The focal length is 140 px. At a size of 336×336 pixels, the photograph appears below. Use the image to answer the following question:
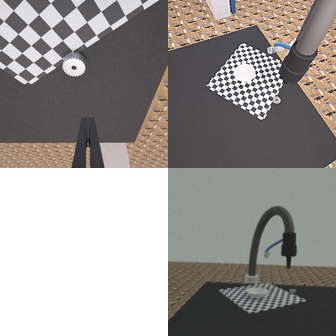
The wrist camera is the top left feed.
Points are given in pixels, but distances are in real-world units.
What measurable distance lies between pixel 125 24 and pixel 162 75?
0.121 metres

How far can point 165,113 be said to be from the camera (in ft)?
5.086

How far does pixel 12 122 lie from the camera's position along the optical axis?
0.377 m

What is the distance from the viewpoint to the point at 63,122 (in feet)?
1.221

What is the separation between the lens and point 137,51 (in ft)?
0.710

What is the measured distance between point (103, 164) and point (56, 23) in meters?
0.175

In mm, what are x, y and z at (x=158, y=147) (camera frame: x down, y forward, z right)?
(1001, 2187, 1183)

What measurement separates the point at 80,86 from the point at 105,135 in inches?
8.56

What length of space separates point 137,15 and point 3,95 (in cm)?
28.9

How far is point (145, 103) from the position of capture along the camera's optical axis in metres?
0.304

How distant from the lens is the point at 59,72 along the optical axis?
253mm

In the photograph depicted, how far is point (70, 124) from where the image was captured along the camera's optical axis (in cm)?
37.5

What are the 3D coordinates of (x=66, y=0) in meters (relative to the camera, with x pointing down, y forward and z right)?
(-0.101, 0.171, -0.021)

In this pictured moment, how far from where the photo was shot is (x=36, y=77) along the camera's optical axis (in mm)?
261

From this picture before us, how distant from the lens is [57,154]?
253.4 centimetres

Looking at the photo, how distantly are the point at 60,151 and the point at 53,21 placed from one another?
2586mm

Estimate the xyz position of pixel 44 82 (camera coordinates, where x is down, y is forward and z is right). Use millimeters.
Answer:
(-2, 272, -76)
